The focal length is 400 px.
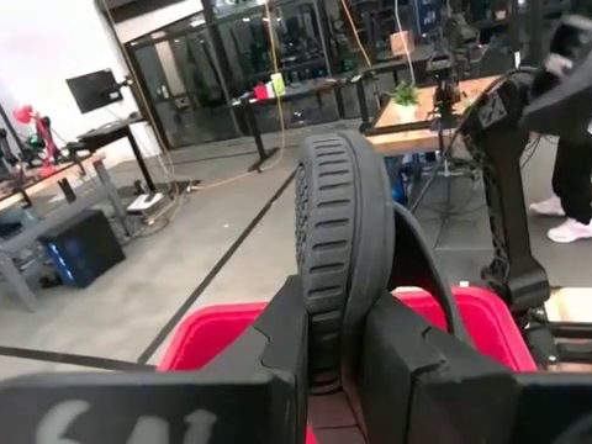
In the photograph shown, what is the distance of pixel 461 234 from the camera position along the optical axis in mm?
2259

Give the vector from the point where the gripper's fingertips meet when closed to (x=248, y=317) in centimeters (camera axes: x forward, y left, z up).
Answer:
(45.9, 7.8, -11.6)

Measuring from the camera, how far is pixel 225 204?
3.92 m

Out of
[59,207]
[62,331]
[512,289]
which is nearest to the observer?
[512,289]

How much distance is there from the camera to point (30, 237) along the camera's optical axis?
294.5 cm

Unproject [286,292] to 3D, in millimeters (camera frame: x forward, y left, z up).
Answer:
(93, 2, -16)

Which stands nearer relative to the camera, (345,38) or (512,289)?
(512,289)

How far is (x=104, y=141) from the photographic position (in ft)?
11.85

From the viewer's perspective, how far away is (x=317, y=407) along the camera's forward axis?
94mm

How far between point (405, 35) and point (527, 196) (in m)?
1.49

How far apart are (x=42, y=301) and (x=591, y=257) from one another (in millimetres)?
3648

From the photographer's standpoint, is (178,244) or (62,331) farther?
(178,244)

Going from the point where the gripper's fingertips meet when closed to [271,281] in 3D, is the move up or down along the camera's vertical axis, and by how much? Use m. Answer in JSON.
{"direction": "down", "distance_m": 0.359}

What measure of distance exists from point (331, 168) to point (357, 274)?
2.5 centimetres

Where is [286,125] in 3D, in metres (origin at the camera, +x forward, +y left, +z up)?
(4.913, 0.113, 1.187)

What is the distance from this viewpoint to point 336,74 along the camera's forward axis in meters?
4.20

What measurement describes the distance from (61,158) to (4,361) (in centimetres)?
173.1

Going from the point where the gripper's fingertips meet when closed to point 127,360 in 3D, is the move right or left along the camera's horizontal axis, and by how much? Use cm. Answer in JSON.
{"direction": "left", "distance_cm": 94.0}

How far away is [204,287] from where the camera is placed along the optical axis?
2658mm

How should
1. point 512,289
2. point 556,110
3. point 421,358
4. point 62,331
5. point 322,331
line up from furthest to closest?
point 62,331 → point 512,289 → point 556,110 → point 322,331 → point 421,358

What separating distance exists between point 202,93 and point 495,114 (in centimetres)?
525.7

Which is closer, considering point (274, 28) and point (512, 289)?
point (512, 289)

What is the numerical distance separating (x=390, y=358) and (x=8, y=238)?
11.539ft

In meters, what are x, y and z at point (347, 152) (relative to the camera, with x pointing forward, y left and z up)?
(0.095, -0.012, 0.017)

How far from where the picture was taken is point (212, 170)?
4928 mm

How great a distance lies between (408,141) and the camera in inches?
70.13

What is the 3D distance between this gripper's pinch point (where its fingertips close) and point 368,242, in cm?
3.0
